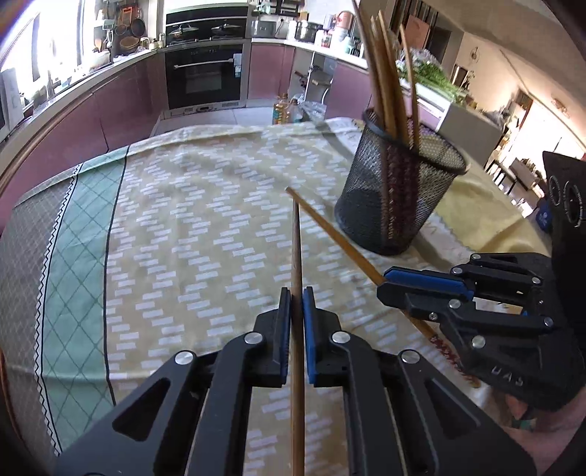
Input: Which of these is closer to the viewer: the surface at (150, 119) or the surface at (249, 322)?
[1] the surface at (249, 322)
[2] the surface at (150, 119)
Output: 1
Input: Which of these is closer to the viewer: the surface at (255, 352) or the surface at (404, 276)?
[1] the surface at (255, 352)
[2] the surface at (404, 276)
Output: 1
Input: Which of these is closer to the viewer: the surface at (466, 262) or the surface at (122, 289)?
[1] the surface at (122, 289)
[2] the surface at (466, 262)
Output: 1
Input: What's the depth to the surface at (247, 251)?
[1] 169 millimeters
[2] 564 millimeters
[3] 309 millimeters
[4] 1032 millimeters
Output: 1
